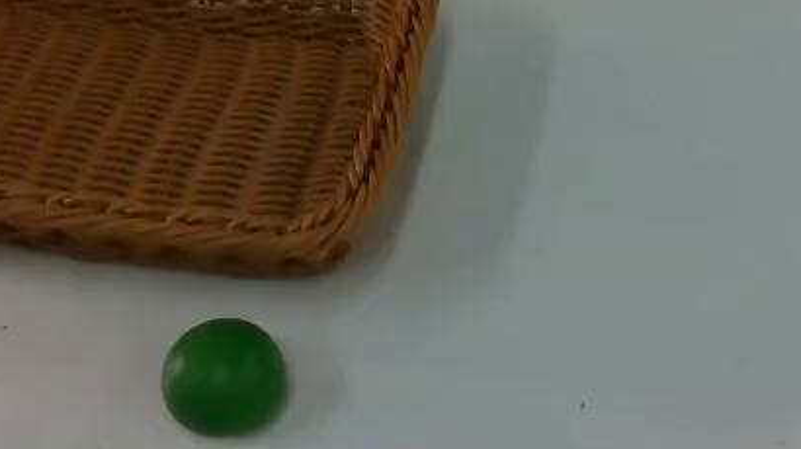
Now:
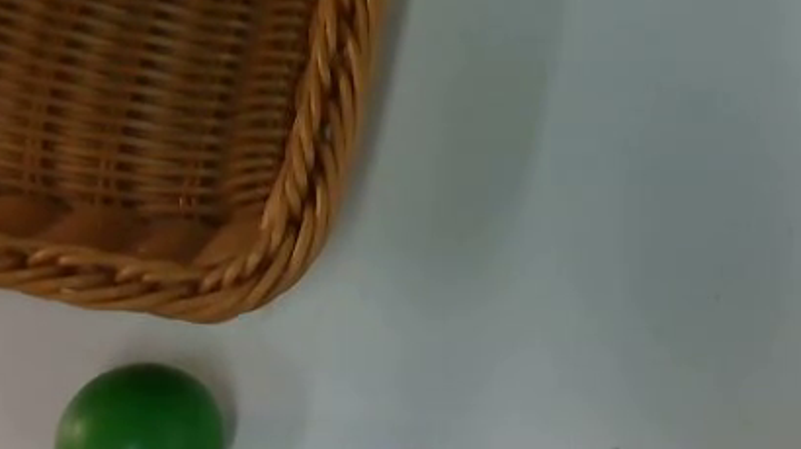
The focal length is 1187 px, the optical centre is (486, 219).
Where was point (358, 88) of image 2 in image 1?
[400, 125]
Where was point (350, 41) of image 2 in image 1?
[395, 98]
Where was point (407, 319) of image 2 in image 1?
[425, 321]
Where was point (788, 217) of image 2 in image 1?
[706, 254]
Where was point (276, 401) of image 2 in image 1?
[324, 375]
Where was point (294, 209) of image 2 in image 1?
[354, 186]
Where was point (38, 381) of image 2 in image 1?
[141, 367]
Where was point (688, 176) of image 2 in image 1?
[633, 231]
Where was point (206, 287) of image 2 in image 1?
[289, 230]
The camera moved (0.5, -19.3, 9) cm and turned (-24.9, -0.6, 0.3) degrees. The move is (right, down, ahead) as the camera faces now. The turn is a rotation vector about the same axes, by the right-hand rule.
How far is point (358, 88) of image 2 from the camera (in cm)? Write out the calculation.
Same point in image 1: (400, 125)
Lens distortion: small
Without the rotation = (400, 125) rotated by (24.9, 0.6, -0.3) degrees = (399, -450)
Shift in y = -450 − 88 = -538 px
Pixels from centre = -450 − 219 = -669 px
Depth = (focal length × move down − pixels from centre × move ahead) ÷ shift = (1187 × (-19.3) − (-669) × 9) ÷ (-538) = (-22909.1 − (-6021)) ÷ (-538) = -16888.1 ÷ (-538) = 31.4 cm
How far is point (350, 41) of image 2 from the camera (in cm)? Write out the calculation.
Same point in image 1: (395, 98)
Lens distortion: small
Without the rotation = (395, 98) rotated by (24.9, 0.6, -0.3) degrees = (392, -485)
Shift in y = -485 − 41 = -526 px
Pixels from centre = -485 − 219 = -704 px
Depth = (focal length × move down − pixels from centre × move ahead) ÷ shift = (1187 × (-19.3) − (-704) × 9) ÷ (-526) = (-22909.1 − (-6336)) ÷ (-526) = -16573.1 ÷ (-526) = 31.5 cm
